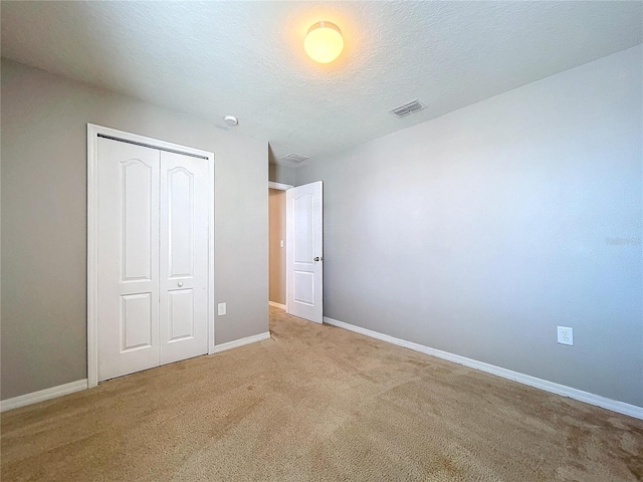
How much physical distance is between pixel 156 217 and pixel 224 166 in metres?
0.89

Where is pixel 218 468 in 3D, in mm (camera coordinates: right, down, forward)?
(-511, 1129, 1332)

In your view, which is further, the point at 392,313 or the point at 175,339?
the point at 392,313

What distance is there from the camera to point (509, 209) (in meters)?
2.29

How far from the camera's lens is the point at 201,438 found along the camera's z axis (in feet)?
5.07

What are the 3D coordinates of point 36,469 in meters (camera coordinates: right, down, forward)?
(-1.42, 1.14, 1.33)

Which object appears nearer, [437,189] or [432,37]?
[432,37]

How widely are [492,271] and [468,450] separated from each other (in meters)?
1.46

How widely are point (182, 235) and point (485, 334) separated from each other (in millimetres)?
3002

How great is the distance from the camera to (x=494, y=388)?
211 centimetres

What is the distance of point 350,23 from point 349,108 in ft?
3.28

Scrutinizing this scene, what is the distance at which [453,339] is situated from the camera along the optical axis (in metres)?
2.61

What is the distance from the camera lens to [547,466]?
135 centimetres

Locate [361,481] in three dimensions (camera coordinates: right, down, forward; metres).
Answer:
(0.19, 1.13, 1.26)

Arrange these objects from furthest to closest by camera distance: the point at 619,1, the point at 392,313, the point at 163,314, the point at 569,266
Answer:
the point at 392,313 → the point at 163,314 → the point at 569,266 → the point at 619,1

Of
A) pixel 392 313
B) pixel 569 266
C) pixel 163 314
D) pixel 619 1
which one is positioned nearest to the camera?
pixel 619 1

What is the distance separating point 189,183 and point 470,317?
303 cm

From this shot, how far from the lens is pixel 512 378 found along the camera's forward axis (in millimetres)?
2234

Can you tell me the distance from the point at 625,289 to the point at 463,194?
129 cm

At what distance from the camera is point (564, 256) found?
202 cm

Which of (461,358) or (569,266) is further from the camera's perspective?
(461,358)

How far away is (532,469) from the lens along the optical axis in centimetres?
134

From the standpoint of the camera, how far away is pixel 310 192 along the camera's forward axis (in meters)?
4.05
